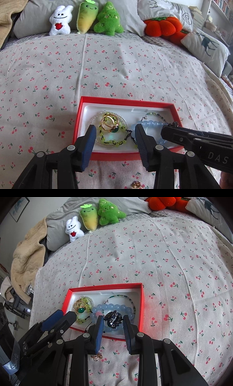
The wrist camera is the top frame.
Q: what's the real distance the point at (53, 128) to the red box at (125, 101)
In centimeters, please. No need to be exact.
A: 14 centimeters
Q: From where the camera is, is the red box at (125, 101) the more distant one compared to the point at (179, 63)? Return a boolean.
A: false
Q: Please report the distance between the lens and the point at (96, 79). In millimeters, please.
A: 264 millimeters
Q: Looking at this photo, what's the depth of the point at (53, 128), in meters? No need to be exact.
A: 0.17 meters
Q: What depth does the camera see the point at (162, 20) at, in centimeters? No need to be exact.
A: 59 centimeters
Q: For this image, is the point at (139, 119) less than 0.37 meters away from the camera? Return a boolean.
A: true
